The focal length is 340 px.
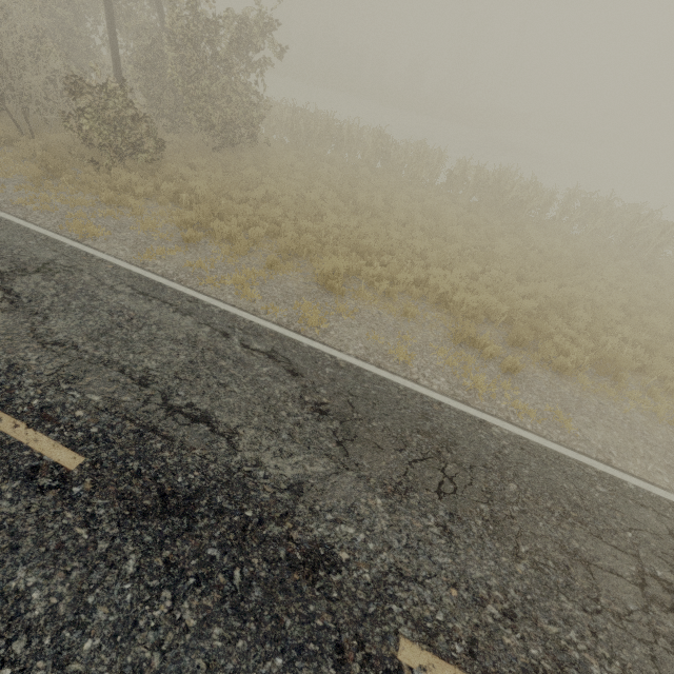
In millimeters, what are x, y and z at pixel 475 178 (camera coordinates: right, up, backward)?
(6366, 7286, -15492)

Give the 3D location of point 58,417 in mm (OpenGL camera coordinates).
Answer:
(-3668, -1061, -4438)

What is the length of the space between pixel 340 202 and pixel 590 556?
11433mm

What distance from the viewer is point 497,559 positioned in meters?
4.12

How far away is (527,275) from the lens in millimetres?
10875

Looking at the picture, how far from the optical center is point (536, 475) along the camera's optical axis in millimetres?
5195

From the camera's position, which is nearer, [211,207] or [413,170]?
[211,207]

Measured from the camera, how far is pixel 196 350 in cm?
580

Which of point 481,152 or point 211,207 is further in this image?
point 481,152

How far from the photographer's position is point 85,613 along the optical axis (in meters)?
3.12

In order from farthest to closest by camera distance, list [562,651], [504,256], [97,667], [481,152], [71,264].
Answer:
[481,152] > [504,256] > [71,264] > [562,651] > [97,667]

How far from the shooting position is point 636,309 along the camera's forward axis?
34.0 feet

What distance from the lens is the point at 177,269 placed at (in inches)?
309

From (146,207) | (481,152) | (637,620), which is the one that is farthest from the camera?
(481,152)

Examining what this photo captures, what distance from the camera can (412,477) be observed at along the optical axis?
4.75 metres

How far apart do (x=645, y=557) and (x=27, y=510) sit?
759 cm

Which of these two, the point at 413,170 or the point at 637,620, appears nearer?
the point at 637,620

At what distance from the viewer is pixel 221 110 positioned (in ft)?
44.1

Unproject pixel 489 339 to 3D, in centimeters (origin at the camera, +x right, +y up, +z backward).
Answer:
(363, -6, -803)

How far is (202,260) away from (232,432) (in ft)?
16.9

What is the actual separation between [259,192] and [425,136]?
24521 millimetres

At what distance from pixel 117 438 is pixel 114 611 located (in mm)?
1900
